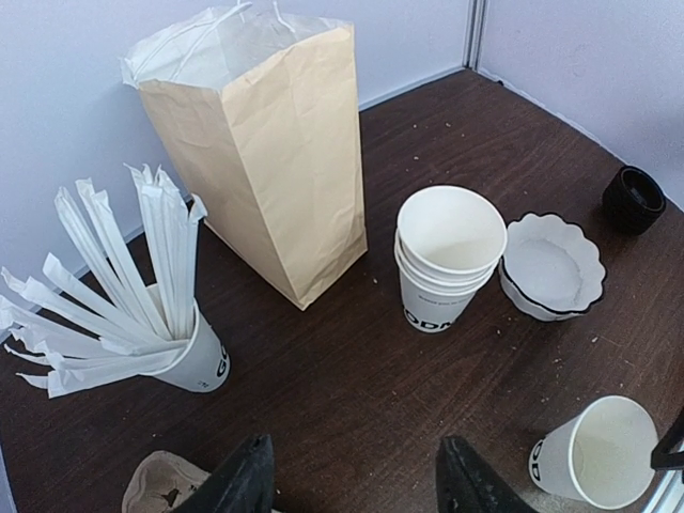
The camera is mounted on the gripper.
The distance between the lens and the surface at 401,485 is 29.1 centimeters.
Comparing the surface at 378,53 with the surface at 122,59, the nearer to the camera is the surface at 122,59.
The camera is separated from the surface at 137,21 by 31.5 centimeters.
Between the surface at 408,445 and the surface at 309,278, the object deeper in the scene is the surface at 309,278.
